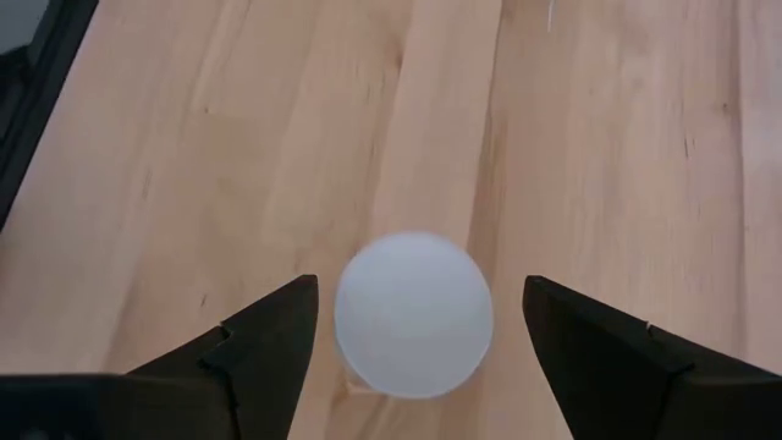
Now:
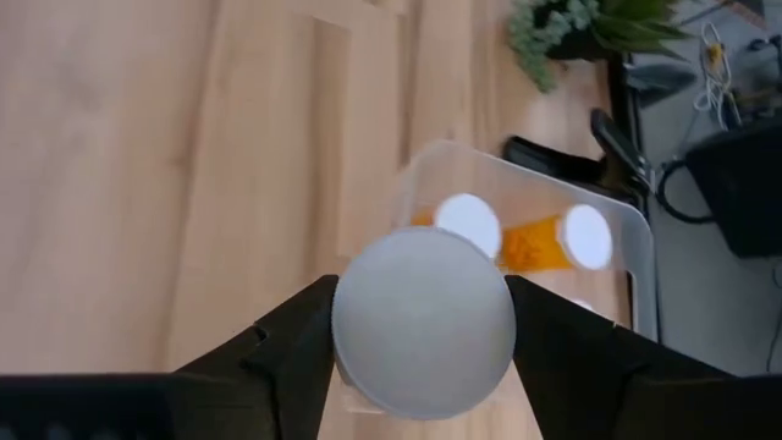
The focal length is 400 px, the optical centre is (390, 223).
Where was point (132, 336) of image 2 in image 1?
[710, 293]
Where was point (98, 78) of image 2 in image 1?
[645, 20]
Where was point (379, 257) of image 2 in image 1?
moved
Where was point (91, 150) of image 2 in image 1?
[649, 91]
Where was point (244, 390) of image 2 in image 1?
on the gripper
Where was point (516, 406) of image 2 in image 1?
out of view
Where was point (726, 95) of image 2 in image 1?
out of view
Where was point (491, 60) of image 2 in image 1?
out of view
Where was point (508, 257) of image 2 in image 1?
out of view
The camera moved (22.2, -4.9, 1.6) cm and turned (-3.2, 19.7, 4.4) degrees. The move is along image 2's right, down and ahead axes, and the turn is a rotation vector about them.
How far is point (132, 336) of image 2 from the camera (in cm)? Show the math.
Match in image 1: (710, 293)
Lens distortion: small
Without the rotation = (710, 293) rotated by (3.2, -19.7, -4.4) degrees = (529, 244)
Disparity in x = 529 − 132 = 397 px
Pixels from centre = 529 − 390 = 139 px
Depth = (focal length × move right − pixels from centre × move ahead) / disparity = (400 × 22.2 − 139 × 1.6) / 397 = (8880 − 222.4) / 397 = 8657.6 / 397 = 21.8 cm
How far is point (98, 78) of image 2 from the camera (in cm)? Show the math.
Match in image 1: (645, 20)
Lens distortion: small
Without the rotation = (645, 20) rotated by (3.2, -19.7, -4.4) degrees = (471, 8)
Disparity in x = 471 − 98 = 373 px
Pixels from centre = 471 − 390 = 81 px
Depth = (focal length × move right − pixels from centre × move ahead) / disparity = (400 × 22.2 − 81 × 1.6) / 373 = (8880 − 129.6) / 373 = 8750.4 / 373 = 23.5 cm
